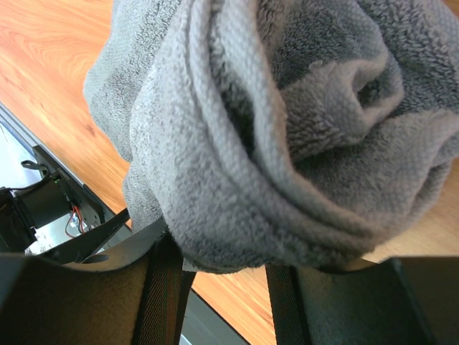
Operator: From the jaws, how far left or right is the large plain grey terry towel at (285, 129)?
Robot: right: 1.7 centimetres
